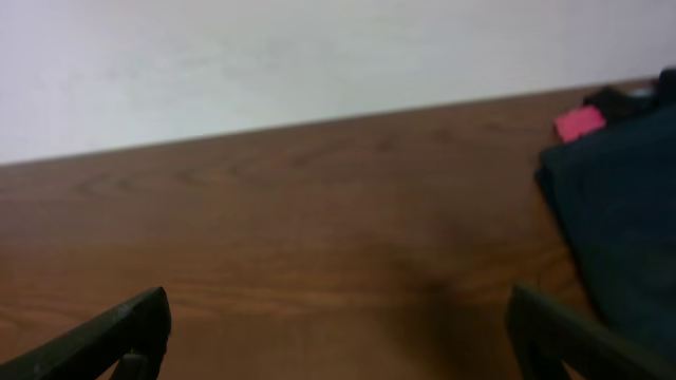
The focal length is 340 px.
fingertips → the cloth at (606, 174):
0.38 metres
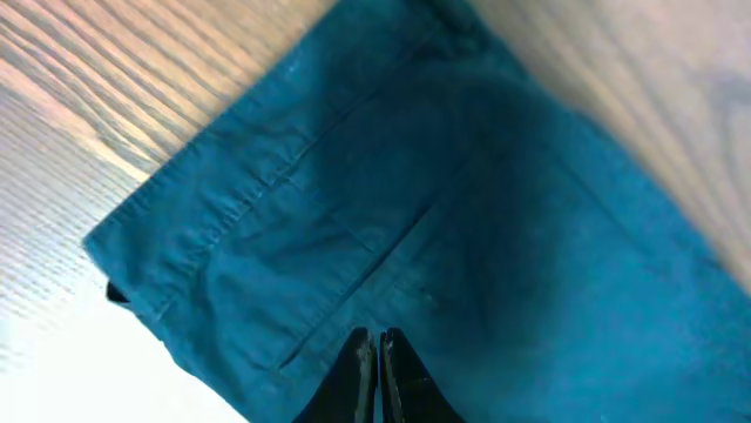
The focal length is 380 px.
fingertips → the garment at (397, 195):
0.12 metres
